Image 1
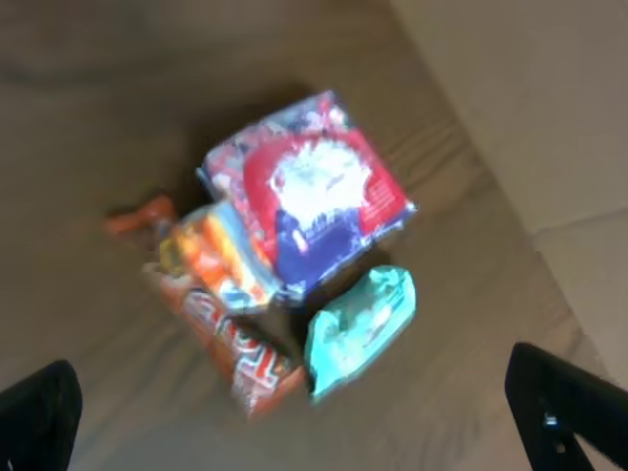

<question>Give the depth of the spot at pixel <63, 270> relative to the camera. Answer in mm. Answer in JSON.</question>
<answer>{"answer_mm": 290}</answer>
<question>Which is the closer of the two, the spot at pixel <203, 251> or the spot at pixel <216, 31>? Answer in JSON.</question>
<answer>{"answer": "spot at pixel <203, 251>"}</answer>
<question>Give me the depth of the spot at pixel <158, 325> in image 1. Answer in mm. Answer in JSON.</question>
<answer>{"answer_mm": 309}</answer>
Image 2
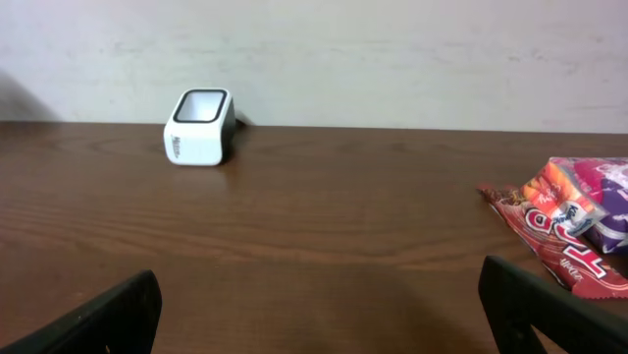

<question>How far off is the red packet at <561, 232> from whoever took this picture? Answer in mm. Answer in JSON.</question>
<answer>{"answer_mm": 312}</answer>
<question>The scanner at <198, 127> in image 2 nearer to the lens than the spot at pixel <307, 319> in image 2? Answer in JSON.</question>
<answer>{"answer": false}</answer>
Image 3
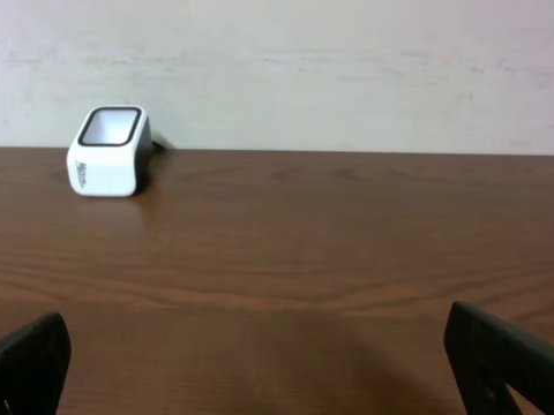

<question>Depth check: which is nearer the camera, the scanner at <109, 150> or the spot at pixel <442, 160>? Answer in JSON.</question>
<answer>{"answer": "scanner at <109, 150>"}</answer>
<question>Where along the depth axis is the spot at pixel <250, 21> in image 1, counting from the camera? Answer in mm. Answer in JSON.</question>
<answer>{"answer_mm": 400}</answer>
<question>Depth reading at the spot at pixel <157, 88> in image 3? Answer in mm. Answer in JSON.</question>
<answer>{"answer_mm": 559}</answer>
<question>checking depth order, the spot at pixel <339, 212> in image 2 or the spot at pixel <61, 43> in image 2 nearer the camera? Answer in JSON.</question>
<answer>{"answer": "spot at pixel <339, 212> in image 2"}</answer>
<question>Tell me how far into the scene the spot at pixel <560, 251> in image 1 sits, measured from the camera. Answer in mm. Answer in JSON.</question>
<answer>{"answer_mm": 468}</answer>
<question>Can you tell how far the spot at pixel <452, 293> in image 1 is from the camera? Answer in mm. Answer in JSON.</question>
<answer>{"answer_mm": 426}</answer>
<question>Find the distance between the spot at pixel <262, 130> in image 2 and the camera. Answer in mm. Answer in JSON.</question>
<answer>{"answer_mm": 604}</answer>
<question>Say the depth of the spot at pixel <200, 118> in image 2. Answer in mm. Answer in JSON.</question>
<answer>{"answer_mm": 482}</answer>
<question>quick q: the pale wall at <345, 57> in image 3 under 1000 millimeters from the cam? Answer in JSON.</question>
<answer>{"answer": true}</answer>
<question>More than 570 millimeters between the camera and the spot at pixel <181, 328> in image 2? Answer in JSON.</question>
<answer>{"answer": false}</answer>
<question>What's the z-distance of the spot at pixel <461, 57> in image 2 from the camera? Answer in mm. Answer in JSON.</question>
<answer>{"answer_mm": 514}</answer>
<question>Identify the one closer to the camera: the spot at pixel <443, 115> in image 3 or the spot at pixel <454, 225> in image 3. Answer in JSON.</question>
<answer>{"answer": "spot at pixel <454, 225> in image 3"}</answer>
